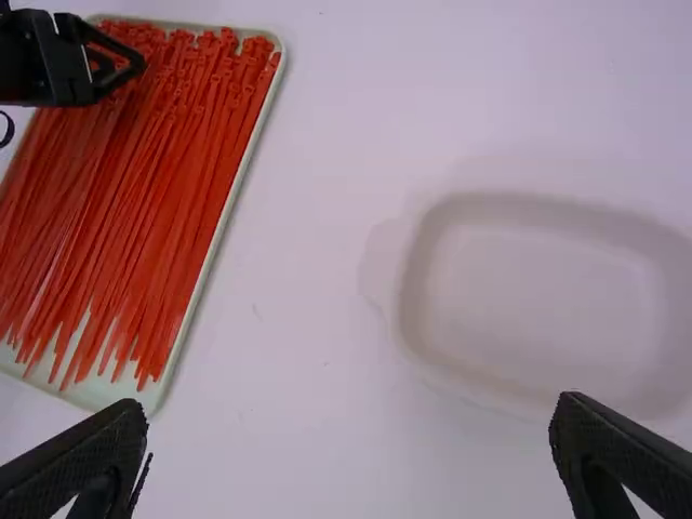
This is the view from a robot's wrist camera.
Measured against the claw, the dish at (475, 205) lies right.
